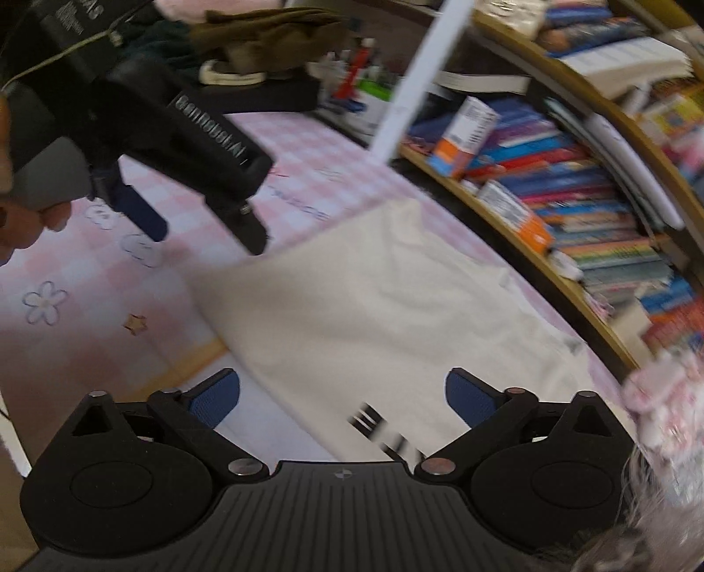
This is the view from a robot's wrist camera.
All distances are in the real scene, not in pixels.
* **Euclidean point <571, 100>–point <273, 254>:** 56.4 cm
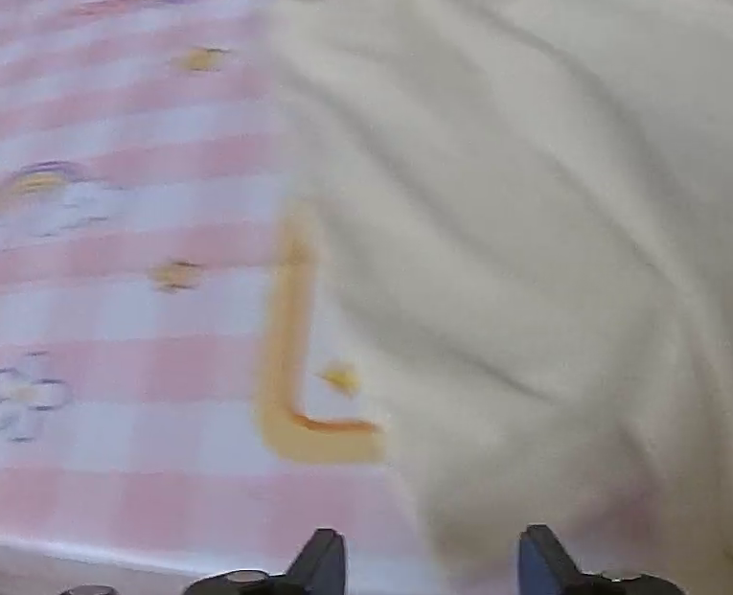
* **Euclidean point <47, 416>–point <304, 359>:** 9.5 cm
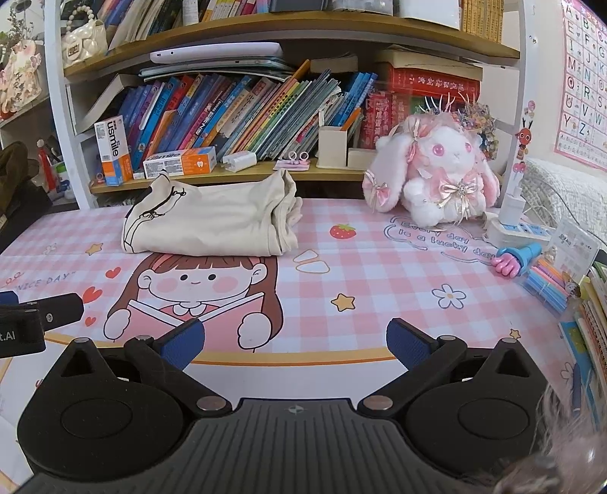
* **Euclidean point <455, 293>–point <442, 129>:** 24.1 cm
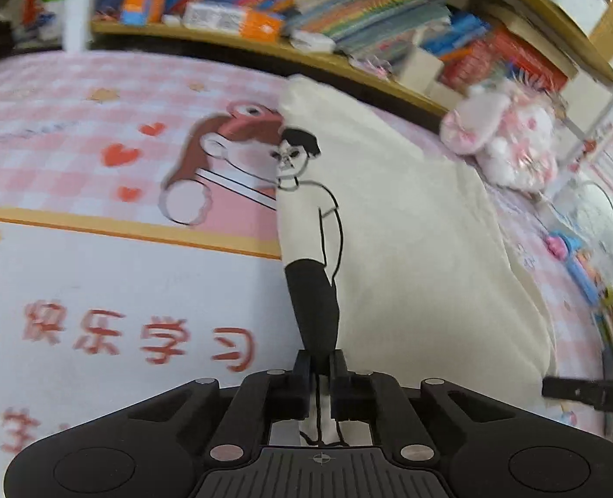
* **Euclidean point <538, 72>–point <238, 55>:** 54.8 cm
